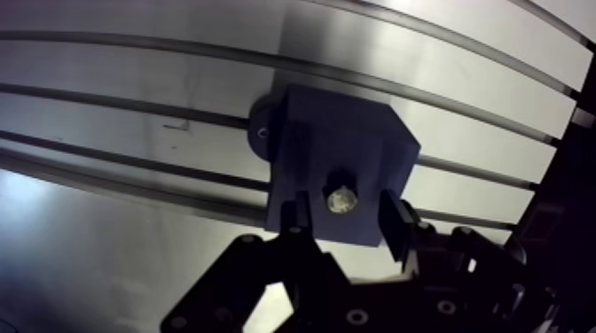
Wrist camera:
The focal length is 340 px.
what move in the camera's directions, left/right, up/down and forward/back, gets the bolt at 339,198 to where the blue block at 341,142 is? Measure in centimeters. right 0, up 3, back 1
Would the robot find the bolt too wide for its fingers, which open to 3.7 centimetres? No.
